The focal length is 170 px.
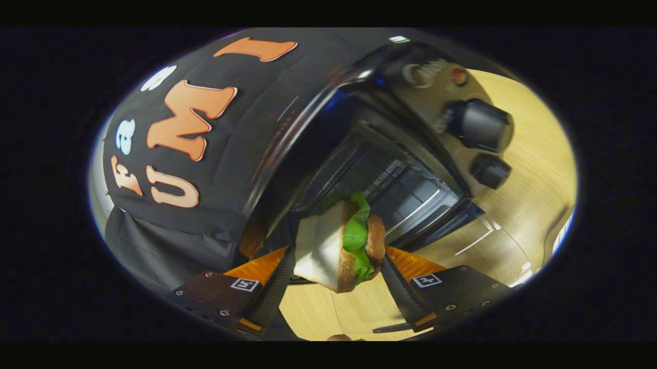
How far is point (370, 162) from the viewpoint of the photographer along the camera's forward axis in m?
0.262

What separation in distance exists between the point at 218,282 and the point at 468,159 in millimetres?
184

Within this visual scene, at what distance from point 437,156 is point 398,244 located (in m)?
0.150

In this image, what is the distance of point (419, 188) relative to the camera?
19.2 cm

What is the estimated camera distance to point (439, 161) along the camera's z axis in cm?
8.9

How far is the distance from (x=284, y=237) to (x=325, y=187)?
0.145m

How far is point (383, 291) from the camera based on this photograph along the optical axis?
0.202 metres

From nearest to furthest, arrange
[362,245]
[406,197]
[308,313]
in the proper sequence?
[362,245] < [406,197] < [308,313]

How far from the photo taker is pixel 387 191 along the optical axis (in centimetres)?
23.3

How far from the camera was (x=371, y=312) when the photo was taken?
0.198 metres

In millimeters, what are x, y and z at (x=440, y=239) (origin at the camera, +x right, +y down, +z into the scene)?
(131, 67, 165)

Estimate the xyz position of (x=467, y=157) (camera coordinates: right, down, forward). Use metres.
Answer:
(0.093, -0.027, 0.085)

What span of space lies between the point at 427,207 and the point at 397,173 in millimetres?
71

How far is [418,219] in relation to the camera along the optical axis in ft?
0.591

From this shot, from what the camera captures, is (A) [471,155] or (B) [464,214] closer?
(A) [471,155]

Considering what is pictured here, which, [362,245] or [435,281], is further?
[362,245]

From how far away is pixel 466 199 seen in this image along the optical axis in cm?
14.2

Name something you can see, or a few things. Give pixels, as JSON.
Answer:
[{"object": "pale wooden counter", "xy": [534, 169]}, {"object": "small red light", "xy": [458, 76]}, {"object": "wire rack", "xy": [410, 192]}]
